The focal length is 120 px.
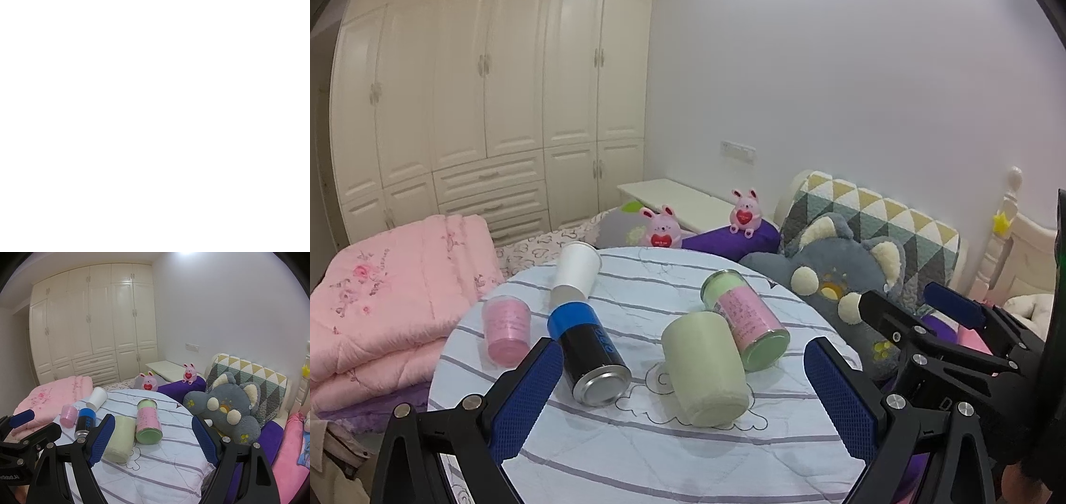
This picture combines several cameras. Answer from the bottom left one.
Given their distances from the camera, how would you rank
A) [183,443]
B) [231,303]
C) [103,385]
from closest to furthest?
[183,443] < [231,303] < [103,385]

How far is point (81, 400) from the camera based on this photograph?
0.50 metres

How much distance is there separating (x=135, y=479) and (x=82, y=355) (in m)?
2.00

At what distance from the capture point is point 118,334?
183.8 centimetres

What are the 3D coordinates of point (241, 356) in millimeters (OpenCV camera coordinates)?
(759, -240, 794)

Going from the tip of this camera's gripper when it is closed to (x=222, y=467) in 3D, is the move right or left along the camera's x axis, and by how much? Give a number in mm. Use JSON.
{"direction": "right", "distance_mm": 39}

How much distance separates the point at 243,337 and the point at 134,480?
3.679 feet

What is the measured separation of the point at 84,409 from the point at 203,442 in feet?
1.22

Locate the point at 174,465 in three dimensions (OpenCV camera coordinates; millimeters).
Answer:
(49, 183, 222)

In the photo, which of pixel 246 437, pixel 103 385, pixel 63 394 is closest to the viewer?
pixel 246 437

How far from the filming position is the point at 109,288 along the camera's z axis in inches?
56.10

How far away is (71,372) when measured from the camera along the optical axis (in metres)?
1.70

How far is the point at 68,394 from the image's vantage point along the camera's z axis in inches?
36.60

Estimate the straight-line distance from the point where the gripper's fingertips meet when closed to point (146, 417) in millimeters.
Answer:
180

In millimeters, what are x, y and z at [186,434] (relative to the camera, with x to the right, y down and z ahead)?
(94, 141, 307)

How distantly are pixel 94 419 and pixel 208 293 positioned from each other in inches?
54.48

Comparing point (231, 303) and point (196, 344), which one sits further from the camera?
point (196, 344)

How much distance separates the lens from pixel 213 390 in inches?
30.60

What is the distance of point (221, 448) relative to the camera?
6.7 cm

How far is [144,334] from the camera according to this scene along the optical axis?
6.613 ft

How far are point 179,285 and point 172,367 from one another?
1185 mm

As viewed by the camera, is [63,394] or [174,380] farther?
[174,380]

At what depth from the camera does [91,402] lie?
1.325ft

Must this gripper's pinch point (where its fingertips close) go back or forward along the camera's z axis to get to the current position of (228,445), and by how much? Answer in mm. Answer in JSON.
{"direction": "back", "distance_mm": 64}

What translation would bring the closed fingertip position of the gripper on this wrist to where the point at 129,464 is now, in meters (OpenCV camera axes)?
(-0.056, 0.151, 0.102)

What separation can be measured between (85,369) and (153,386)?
1549 millimetres

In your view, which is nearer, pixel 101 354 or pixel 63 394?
pixel 63 394
